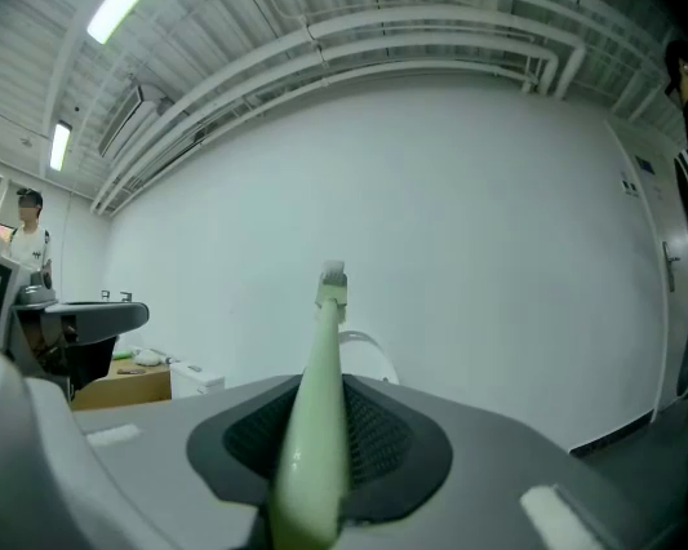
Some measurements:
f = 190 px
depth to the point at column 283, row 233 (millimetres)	952
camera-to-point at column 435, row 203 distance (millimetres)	780
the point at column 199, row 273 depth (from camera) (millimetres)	1078
